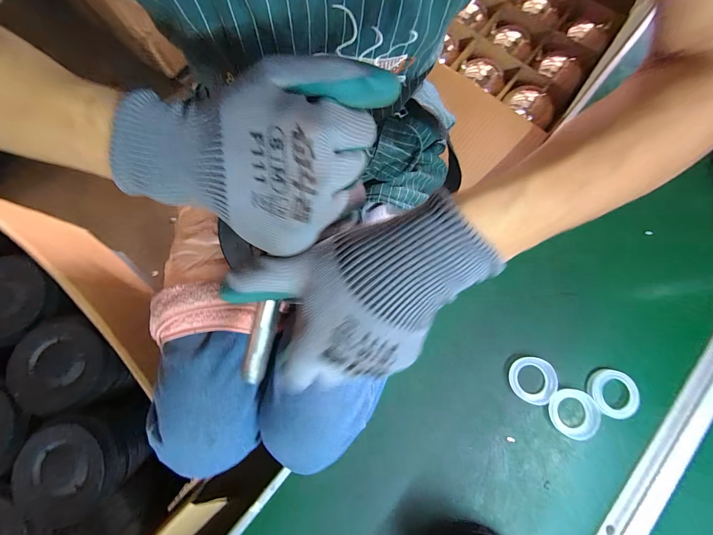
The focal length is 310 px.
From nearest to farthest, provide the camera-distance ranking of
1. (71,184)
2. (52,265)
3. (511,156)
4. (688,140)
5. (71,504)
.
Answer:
(688,140), (71,504), (52,265), (511,156), (71,184)

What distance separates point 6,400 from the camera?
39.7 centimetres

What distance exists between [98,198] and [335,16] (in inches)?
70.36

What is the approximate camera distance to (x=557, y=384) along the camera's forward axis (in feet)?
1.309

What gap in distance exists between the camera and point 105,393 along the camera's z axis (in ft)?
1.326

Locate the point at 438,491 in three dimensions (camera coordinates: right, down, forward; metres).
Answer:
(0.103, 0.280, 0.386)

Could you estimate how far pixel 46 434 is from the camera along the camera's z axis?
37.8cm

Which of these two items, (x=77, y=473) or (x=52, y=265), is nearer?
(x=77, y=473)

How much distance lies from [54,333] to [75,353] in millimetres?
41

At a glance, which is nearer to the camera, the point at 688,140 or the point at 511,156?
the point at 688,140

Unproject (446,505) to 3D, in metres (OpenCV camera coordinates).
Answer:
(0.112, 0.297, 0.384)

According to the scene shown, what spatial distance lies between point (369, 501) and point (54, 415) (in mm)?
406

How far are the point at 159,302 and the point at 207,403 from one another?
109 millimetres

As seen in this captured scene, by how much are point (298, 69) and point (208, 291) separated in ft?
0.727

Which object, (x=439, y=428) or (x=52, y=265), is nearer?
(x=439, y=428)

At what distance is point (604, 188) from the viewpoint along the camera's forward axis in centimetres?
16.4

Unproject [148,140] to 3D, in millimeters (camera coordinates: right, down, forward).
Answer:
(-115, -70, 170)

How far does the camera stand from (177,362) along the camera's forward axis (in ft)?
0.937

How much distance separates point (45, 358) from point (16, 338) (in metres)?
0.051

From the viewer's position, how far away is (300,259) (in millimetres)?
180

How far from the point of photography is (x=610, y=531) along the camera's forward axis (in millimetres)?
371

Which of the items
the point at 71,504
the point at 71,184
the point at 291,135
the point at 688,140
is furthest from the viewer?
the point at 71,184

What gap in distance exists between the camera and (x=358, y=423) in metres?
0.308
